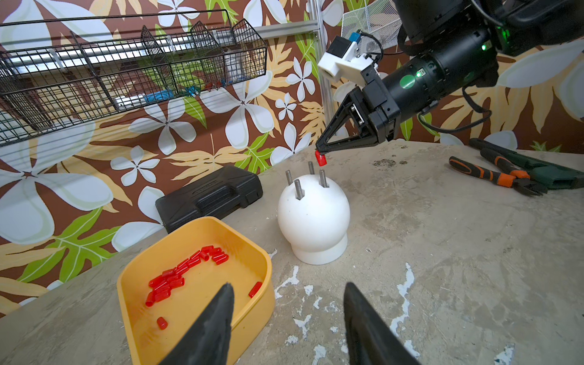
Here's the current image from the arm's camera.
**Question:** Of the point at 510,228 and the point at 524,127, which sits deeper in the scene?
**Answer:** The point at 524,127 lies farther out.

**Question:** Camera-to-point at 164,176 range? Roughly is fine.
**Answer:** The point at 164,176 sits about 56 cm away.

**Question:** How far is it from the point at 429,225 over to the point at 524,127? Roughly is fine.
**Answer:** Estimated: 40 cm.

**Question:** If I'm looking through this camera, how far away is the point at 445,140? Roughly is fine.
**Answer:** That's 62 cm.

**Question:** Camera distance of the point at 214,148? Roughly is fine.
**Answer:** It's roughly 63 cm from the lens.

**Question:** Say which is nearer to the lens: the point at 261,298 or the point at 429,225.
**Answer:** The point at 261,298 is closer.

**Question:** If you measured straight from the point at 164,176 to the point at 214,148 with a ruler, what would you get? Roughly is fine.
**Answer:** They're about 16 cm apart.

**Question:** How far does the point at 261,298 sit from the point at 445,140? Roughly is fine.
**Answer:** About 68 cm, straight-line.

